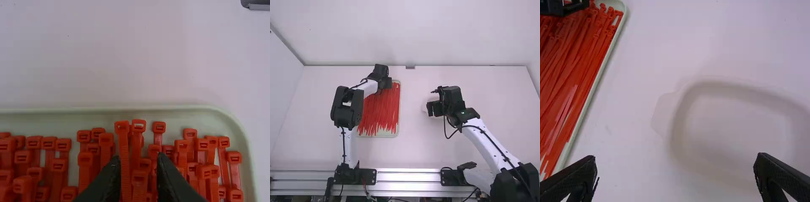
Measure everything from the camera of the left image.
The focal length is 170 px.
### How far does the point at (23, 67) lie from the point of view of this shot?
Roughly 0.128 metres.

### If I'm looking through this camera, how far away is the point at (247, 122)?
Roughly 0.137 metres.

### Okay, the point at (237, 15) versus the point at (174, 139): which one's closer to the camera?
The point at (174, 139).

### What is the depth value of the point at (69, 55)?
Roughly 0.134 metres.

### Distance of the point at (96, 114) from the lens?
Roughly 0.121 metres.

